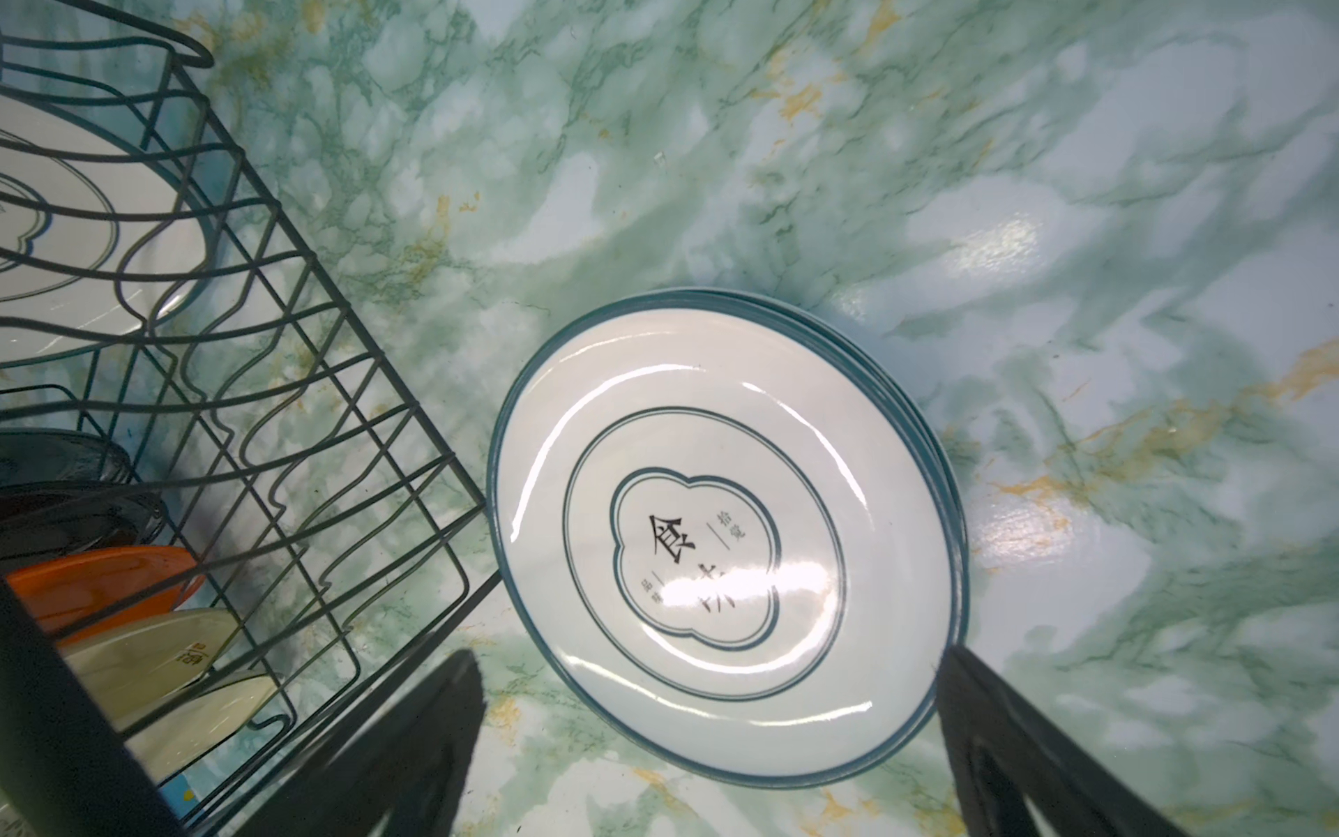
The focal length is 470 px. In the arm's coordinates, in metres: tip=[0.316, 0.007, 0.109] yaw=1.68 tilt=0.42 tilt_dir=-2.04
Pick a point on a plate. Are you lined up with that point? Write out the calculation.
Plate: pixel (732, 533)
Going straight down, the gripper lands at: (779, 503)
Gap right in the image ~ -0.018 m
Gap up in the image ~ -0.015 m
Image right, in the arm's axes = (cos(yaw), sin(yaw)) = (cos(1.68), sin(1.68)) = (-0.109, 0.994)
Image up, in the arm's axes = (-sin(yaw), cos(yaw)) = (-0.994, -0.109)
Move = gap right * image right + gap up * image up = -0.018 * (-0.109, 0.994) + (-0.015) * (-0.994, -0.109) = (0.017, -0.016) m
New position = tip + move = (0.316, 0.007) + (0.017, -0.016) = (0.333, -0.009) m
Distance to move = sqrt(0.017**2 + (-0.016)**2) = 0.023 m
Lined up (within 0.02 m)? 0.023 >= 0.02, so no
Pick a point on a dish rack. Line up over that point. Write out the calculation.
Dish rack: pixel (262, 498)
Going straight down, the gripper lands at: (779, 503)
Gap right in the image ~ -0.374 m
Gap up in the image ~ -0.066 m
Image right, in the arm's axes = (cos(yaw), sin(yaw)) = (cos(1.68), sin(1.68)) = (-0.109, 0.994)
Image up, in the arm's axes = (-sin(yaw), cos(yaw)) = (-0.994, -0.109)
Move = gap right * image right + gap up * image up = -0.374 * (-0.109, 0.994) + (-0.066) * (-0.994, -0.109) = (0.106, -0.365) m
New position = tip + move = (0.316, 0.007) + (0.106, -0.365) = (0.422, -0.358) m
Distance to move = sqrt(0.106**2 + (-0.365)**2) = 0.380 m
Lined up already (within 0.02 m)? 0.380 >= 0.02, so no
